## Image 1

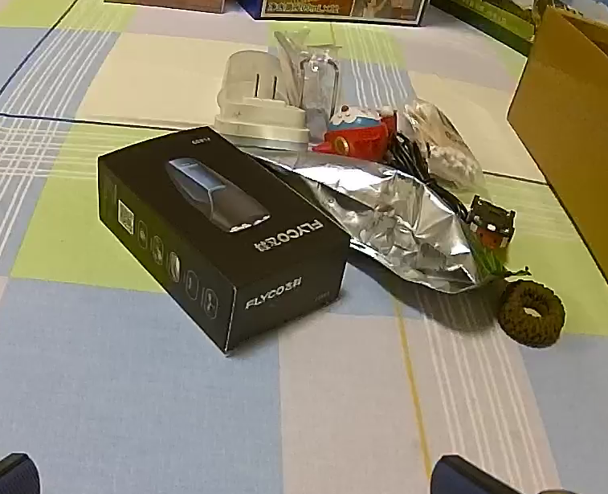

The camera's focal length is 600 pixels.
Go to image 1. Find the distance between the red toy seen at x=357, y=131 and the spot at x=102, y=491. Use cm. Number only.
29.7
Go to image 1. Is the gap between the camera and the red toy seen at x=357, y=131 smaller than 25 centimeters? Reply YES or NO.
NO
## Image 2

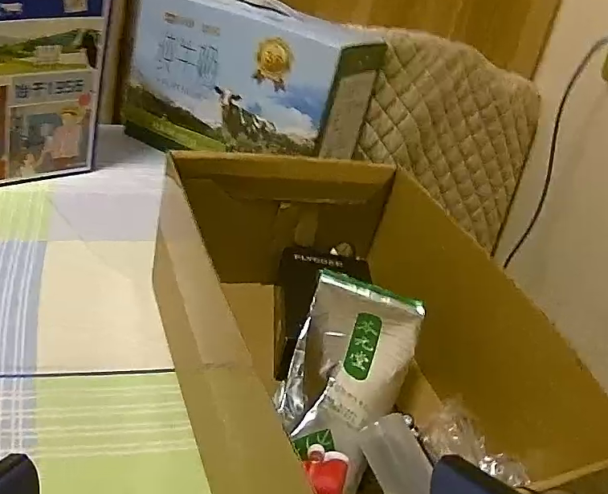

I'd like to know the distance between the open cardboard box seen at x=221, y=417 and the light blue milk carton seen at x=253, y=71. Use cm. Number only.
43.3
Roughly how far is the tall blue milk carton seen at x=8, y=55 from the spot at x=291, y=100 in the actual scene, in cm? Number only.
29.9
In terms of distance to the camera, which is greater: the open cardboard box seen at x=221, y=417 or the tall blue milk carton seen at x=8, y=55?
tall blue milk carton
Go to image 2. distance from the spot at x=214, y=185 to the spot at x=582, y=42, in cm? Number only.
74.5
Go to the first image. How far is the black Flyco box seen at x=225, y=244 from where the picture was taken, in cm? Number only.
28.8
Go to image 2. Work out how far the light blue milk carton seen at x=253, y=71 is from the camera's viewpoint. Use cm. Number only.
64.8
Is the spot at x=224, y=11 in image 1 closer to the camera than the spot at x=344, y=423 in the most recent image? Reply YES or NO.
NO
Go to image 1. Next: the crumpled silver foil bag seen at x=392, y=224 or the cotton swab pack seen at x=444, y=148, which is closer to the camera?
crumpled silver foil bag
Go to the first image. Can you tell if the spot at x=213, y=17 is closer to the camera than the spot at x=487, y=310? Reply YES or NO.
NO
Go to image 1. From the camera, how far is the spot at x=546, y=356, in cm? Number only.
34.6
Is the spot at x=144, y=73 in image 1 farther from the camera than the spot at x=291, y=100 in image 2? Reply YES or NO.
NO
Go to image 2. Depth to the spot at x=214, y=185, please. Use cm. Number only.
48.4
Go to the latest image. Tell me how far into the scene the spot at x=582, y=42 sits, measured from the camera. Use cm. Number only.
89.5
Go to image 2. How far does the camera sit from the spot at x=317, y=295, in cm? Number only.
43.9
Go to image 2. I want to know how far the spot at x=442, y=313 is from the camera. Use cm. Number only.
49.0
